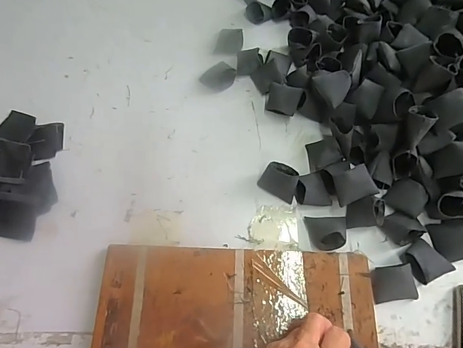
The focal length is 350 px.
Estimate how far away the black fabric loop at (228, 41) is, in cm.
49.8
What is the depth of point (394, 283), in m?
0.355
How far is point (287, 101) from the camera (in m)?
0.437
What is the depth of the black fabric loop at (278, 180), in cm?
40.7
